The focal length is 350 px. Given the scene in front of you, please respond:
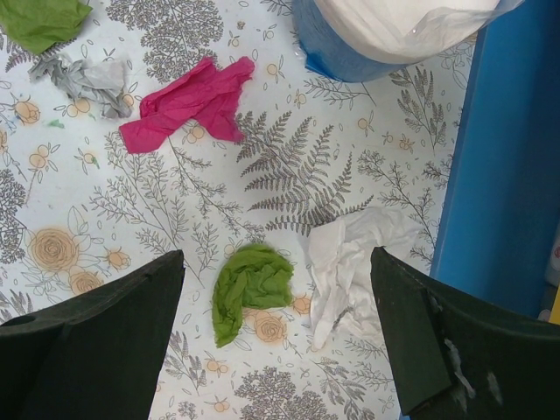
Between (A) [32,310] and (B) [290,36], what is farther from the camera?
(A) [32,310]

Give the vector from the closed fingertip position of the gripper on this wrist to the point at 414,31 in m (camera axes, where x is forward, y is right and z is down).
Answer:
(0.013, 0.065, -0.106)

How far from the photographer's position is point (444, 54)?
11.31 inches

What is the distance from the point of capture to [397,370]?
4.57 inches

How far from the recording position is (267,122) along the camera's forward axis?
28.9 cm

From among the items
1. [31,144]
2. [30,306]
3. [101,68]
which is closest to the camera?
[101,68]

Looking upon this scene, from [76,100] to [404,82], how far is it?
10.67 inches

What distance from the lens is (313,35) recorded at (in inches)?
9.24

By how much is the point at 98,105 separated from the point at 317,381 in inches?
12.72

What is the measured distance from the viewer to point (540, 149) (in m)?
0.298

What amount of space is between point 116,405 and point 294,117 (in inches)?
9.66

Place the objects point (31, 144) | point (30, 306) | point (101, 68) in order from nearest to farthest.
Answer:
point (101, 68) < point (31, 144) < point (30, 306)

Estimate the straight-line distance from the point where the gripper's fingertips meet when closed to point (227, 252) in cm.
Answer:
16.8

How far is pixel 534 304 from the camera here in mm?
327

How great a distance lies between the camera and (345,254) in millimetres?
285

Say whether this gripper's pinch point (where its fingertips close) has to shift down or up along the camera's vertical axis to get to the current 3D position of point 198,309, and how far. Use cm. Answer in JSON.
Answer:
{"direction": "down", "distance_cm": 7.0}

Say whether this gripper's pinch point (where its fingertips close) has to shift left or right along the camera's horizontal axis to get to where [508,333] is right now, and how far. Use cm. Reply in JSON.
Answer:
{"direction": "right", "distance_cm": 4.2}

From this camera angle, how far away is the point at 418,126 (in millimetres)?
298

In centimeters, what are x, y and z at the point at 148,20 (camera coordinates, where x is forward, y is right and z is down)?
(26.6, -10.3, -15.1)

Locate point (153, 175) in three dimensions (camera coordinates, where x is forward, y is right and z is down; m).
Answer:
(0.291, -0.108, -0.033)

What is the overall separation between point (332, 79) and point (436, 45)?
0.376ft

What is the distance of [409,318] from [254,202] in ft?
0.693

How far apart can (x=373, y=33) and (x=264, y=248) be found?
0.611ft

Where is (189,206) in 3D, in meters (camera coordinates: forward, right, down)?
(0.299, -0.079, -0.006)

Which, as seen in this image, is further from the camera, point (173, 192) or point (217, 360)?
point (217, 360)

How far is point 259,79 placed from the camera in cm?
28.1
